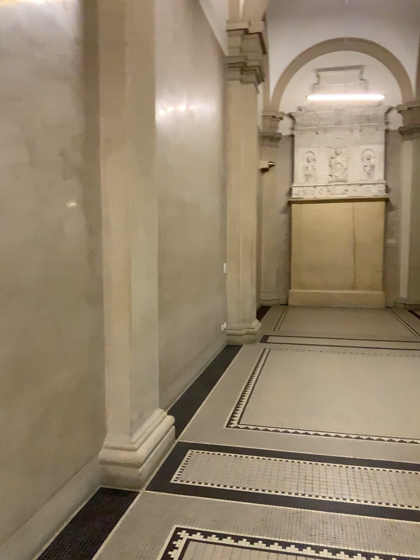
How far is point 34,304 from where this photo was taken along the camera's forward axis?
2240 mm

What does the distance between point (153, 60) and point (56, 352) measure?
2.15m

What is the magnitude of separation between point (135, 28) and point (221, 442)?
2964 millimetres

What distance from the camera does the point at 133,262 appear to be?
3056 millimetres

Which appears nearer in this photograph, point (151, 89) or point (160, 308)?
point (151, 89)

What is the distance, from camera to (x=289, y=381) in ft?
16.2

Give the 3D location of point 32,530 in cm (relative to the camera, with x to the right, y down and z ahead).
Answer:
(-85, 120, 225)

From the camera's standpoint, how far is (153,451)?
3.16m

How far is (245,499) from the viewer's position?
8.97 feet

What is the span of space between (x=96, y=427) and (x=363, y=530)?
162cm

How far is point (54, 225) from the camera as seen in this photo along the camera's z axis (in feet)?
7.86

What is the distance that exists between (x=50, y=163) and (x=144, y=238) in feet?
3.13

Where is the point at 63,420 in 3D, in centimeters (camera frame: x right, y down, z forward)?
(-78, 75, 250)

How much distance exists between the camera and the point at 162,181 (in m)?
4.07

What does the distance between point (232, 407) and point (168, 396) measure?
1.98ft

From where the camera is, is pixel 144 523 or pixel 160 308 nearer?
pixel 144 523

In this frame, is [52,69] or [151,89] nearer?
[52,69]

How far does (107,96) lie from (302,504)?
266 centimetres

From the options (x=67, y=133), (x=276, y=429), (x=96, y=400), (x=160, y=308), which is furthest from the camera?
(x=160, y=308)

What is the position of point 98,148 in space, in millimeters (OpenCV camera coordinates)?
(-668, -786, 2804)

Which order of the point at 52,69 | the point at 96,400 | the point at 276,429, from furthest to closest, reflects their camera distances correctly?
the point at 276,429 > the point at 96,400 > the point at 52,69

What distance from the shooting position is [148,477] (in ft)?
9.77

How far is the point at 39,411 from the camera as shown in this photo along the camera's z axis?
2285 millimetres
